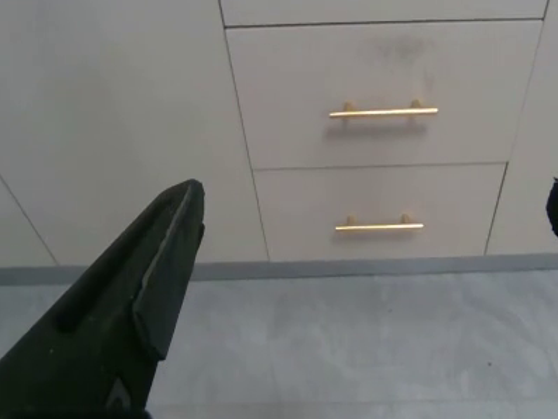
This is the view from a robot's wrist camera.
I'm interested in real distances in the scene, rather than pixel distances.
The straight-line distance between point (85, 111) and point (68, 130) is 5 centimeters.
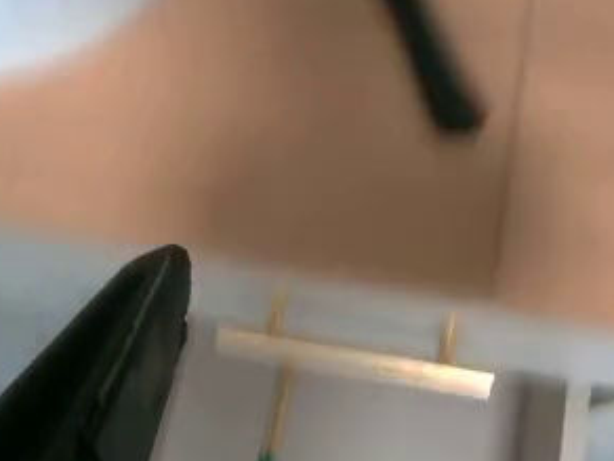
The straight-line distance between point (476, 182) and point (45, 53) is 17 centimeters.
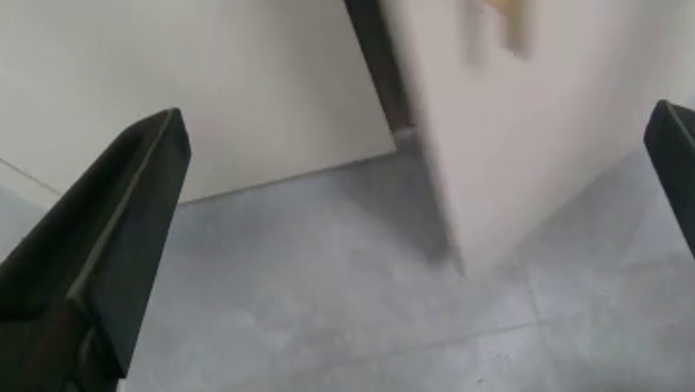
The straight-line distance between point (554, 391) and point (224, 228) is 50 centimeters.
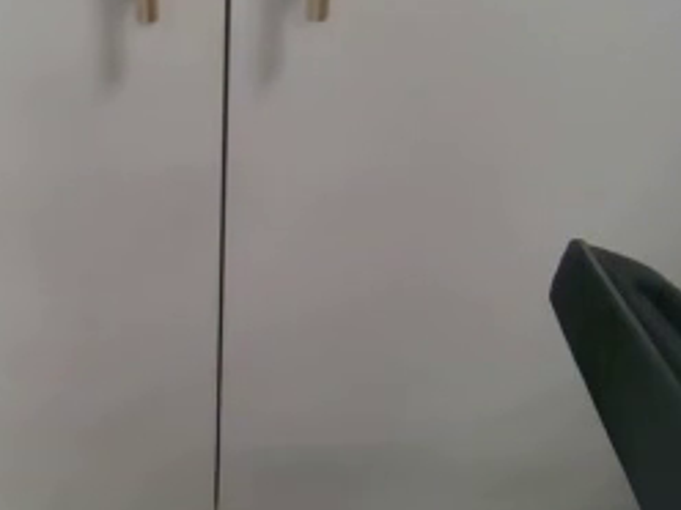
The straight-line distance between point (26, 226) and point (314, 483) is 32 centimeters.
